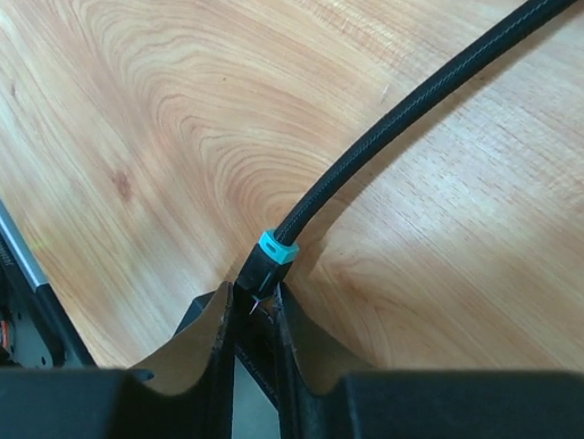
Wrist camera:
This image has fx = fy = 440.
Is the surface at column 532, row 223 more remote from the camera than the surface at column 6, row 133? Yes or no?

no

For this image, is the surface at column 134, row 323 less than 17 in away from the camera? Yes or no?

yes

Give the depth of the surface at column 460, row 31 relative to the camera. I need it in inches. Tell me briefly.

It's about 4.4 in away.

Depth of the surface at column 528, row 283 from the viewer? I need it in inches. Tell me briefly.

Looks like 4.3 in.

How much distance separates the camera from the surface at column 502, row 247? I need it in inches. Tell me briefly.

4.4 in, roughly.

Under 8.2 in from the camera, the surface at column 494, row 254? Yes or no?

yes

